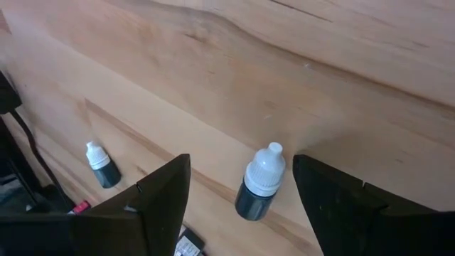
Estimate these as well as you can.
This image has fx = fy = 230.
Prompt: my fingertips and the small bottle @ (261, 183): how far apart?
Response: Approximately 0.4 inches.

